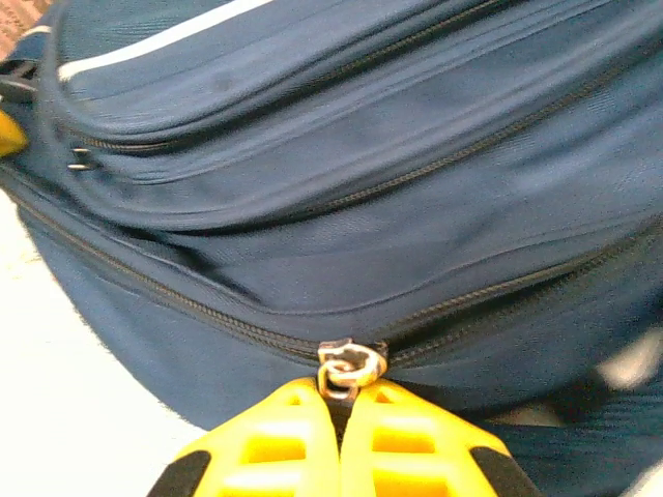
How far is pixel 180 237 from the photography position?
0.124m

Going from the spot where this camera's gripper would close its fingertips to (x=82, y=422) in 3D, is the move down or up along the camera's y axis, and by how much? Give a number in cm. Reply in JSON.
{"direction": "down", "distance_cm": 4.6}

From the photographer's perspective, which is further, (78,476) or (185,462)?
(78,476)

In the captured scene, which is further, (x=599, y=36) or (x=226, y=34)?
(x=226, y=34)

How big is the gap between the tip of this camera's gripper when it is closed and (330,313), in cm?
2.1

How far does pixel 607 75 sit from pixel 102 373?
231mm

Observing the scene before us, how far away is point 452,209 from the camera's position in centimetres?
9.4

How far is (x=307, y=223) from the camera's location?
0.106 m

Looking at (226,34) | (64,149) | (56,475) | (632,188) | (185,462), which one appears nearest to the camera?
(185,462)

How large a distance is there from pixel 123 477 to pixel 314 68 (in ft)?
0.579

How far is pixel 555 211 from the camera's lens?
0.088m

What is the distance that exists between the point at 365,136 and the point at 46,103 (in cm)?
14.3

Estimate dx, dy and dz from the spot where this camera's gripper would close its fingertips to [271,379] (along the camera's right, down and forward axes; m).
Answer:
(-0.018, 0.000, 0.017)

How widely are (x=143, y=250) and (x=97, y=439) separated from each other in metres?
0.110

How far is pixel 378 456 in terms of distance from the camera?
61 mm

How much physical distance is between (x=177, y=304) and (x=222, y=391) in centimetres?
3.0

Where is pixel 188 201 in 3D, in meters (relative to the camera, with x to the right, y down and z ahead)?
(-0.043, -0.014, 0.119)

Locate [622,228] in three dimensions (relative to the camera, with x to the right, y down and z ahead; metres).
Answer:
(0.061, -0.004, 0.085)

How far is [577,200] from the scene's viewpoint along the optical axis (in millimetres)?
87

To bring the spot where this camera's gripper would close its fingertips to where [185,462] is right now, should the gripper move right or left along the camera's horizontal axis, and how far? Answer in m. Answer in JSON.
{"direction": "left", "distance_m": 0.023}

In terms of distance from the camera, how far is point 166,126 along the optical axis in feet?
0.383

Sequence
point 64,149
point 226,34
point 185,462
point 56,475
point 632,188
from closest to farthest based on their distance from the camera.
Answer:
1. point 185,462
2. point 632,188
3. point 226,34
4. point 64,149
5. point 56,475

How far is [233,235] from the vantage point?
0.116m

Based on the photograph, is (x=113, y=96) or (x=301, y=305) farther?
(x=113, y=96)

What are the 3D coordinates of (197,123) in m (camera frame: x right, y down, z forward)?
(-0.039, -0.035, 0.113)

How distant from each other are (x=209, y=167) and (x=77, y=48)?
0.320 ft

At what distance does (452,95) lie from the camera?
9.4 cm
